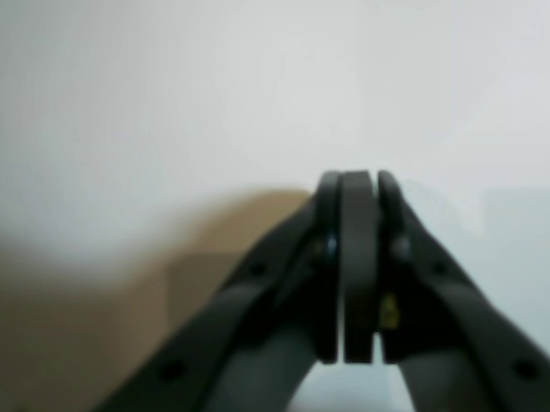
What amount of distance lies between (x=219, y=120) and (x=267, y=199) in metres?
0.032

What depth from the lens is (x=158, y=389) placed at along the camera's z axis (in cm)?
6.3

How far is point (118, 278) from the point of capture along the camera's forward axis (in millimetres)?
176

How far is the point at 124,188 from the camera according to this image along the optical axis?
0.565ft

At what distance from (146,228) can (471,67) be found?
0.123m

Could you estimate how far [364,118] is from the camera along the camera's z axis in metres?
0.148

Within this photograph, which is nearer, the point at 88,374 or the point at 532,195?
the point at 532,195

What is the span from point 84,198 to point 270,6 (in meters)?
0.093

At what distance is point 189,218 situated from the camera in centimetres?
16.8

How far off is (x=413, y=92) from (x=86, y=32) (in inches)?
4.44

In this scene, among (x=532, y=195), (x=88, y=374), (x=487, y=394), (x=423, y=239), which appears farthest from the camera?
(x=88, y=374)

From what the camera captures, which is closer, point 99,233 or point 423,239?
point 423,239

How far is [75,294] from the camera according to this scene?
18.0 centimetres

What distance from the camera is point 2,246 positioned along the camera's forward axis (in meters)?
0.183

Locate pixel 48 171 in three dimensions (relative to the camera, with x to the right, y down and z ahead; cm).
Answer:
(-7.8, -1.2, 17.6)

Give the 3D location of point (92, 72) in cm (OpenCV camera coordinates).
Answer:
(-6.1, -4.6, 17.1)

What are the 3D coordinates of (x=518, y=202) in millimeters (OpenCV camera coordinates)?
(79, -1, 136)

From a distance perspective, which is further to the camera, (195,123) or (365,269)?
(195,123)

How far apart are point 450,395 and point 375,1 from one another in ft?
0.392

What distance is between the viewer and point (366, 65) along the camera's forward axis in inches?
5.71

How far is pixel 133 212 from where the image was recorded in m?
0.173

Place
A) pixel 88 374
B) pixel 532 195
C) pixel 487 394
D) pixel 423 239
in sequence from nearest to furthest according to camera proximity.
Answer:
1. pixel 487 394
2. pixel 423 239
3. pixel 532 195
4. pixel 88 374

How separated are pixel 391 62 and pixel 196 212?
8.4 cm
